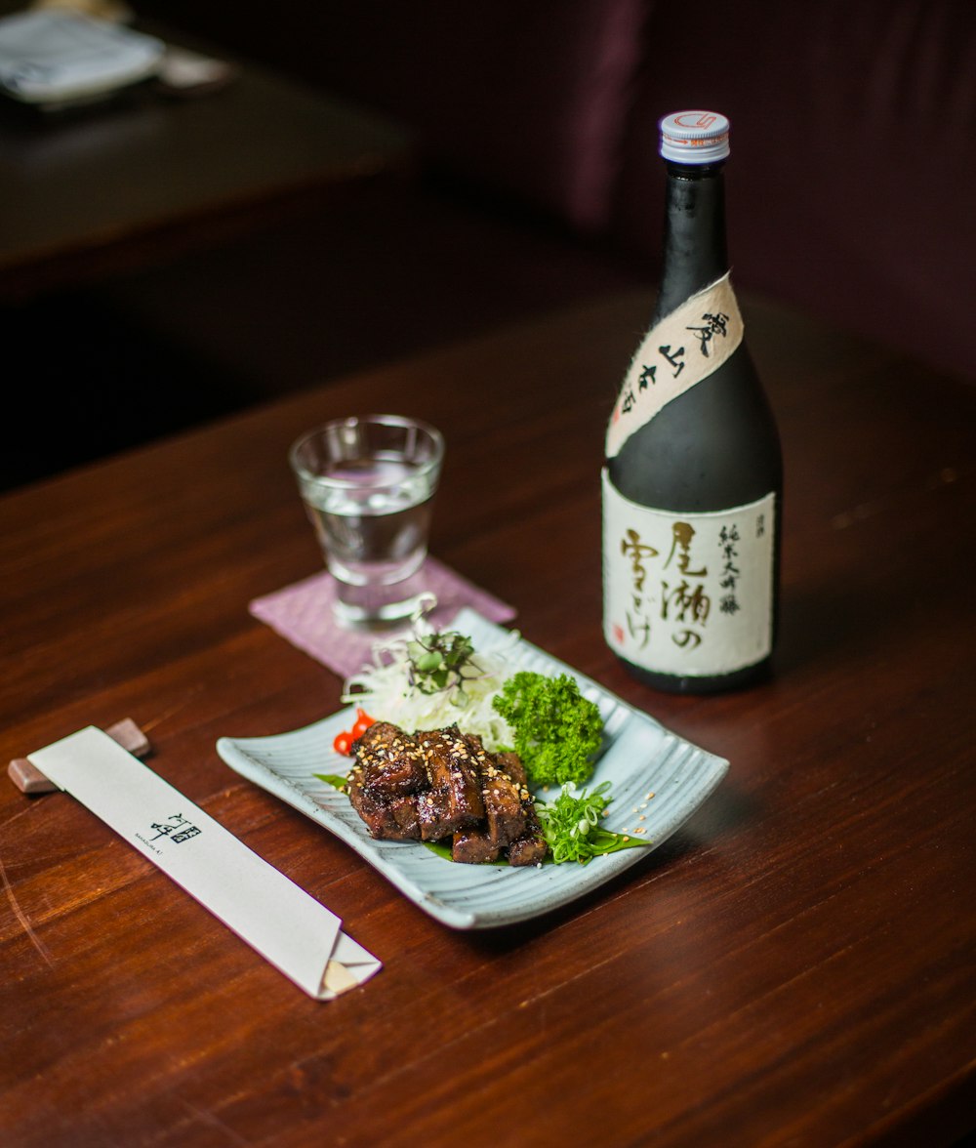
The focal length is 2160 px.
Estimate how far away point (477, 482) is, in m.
1.22
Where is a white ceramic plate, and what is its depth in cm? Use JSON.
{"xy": [496, 885], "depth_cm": 88.1}
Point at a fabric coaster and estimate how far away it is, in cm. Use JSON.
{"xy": [356, 646], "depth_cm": 107.3}
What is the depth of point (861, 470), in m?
1.21
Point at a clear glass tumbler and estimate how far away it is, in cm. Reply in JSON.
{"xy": [371, 509], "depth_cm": 108.3}
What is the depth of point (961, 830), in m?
0.92
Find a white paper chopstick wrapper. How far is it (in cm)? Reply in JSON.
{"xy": [210, 865], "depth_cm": 91.1}
